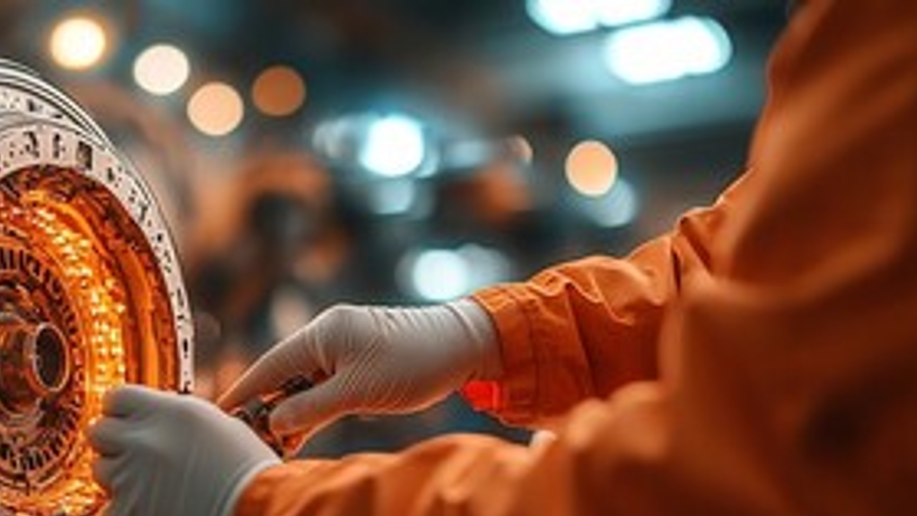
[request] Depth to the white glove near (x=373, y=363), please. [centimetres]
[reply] The depth is 184.9 cm.
